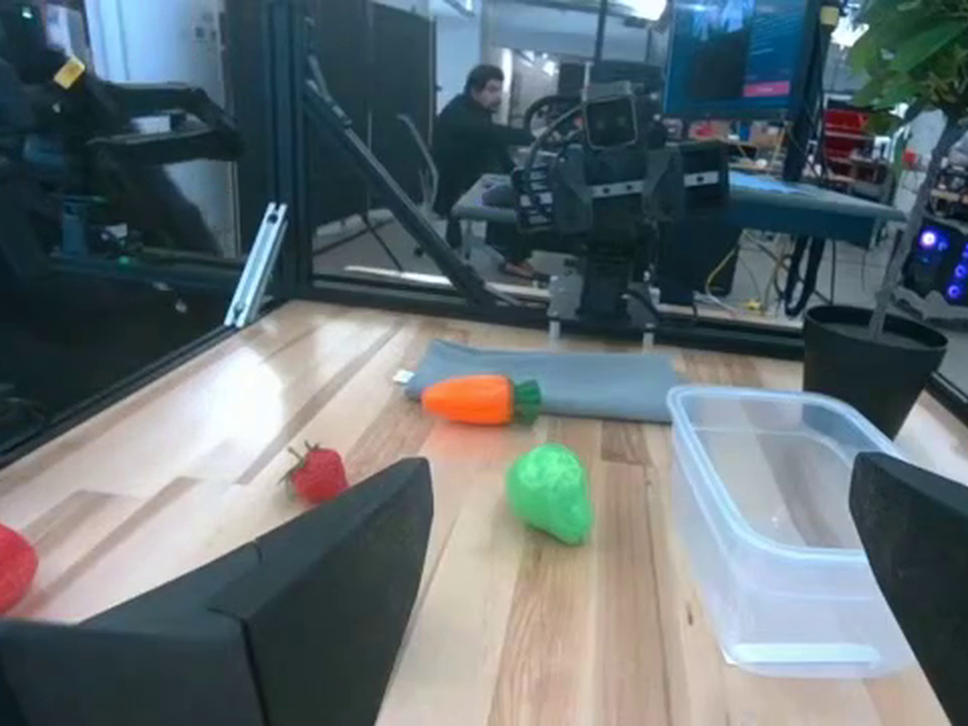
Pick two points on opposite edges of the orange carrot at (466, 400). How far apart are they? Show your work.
Physical span: about 9.0 cm
Edge pixels: (422, 400), (539, 400)
Span in pixels = 539 - 422 = 117 px
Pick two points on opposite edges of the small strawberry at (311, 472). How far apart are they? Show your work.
Physical span: about 3.1 cm
Edge pixels: (292, 470), (346, 478)
Span in pixels = sqrt((346 - 292)^2 + (478 - 470)^2) = 55 px
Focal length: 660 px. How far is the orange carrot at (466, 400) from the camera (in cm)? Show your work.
Depth = focal length * physical span / span in pixels = 660 * 9.0 / 117 = 50.8 cm
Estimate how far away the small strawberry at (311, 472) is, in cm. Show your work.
Depth = focal length * physical span / span in pixels = 660 * 3.1 / 55 = 37.2 cm
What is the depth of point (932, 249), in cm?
471.6
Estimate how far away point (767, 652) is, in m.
0.312
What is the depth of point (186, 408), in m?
0.491
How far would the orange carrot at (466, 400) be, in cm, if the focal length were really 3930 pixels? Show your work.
Depth = focal length * physical span / span in pixels = 3930 * 9.0 / 117 = 302.3 cm
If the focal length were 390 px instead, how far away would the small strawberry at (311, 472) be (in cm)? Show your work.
Depth = focal length * physical span / span in pixels = 390 * 3.1 / 55 = 22.0 cm
